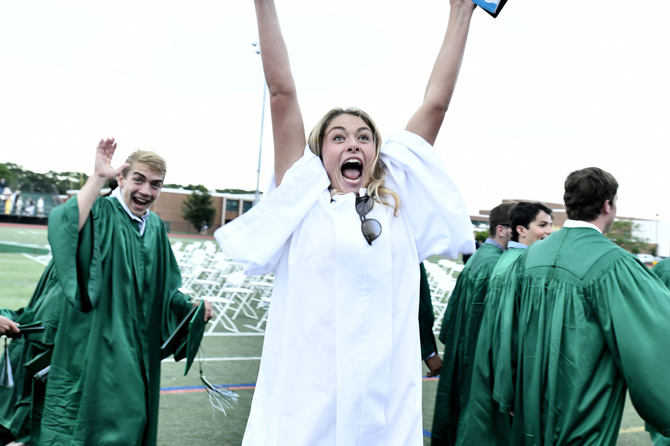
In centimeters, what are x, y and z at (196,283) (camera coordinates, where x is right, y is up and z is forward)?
(-290, -128, 1268)

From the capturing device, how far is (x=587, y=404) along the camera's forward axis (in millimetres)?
2599

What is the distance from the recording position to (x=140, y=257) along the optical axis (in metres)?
3.39

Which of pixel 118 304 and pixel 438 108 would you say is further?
pixel 118 304

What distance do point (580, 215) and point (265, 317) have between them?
26.7 ft

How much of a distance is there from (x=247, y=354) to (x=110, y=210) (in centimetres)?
493

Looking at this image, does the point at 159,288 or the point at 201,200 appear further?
the point at 201,200

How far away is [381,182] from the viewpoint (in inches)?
68.8

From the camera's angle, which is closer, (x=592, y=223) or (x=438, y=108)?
(x=438, y=108)

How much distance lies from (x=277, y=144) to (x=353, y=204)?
0.30 meters

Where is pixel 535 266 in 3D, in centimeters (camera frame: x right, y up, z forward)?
(102, -22, 302)

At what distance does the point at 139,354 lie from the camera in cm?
330

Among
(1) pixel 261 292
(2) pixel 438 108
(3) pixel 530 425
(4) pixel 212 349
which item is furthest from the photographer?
(1) pixel 261 292

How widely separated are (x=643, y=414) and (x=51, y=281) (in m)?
3.69

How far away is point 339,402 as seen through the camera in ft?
5.06

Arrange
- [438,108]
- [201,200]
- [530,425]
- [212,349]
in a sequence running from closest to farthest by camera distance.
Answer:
[438,108], [530,425], [212,349], [201,200]

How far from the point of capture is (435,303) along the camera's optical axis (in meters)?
11.6

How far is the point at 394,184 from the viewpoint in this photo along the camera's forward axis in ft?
5.86

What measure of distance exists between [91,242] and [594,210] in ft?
8.28

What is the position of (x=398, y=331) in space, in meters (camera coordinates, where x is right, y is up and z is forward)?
(0.18, -0.30, 1.65)

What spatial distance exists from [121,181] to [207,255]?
474 inches

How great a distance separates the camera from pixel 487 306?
3.54 meters

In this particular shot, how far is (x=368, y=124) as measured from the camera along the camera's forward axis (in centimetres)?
183
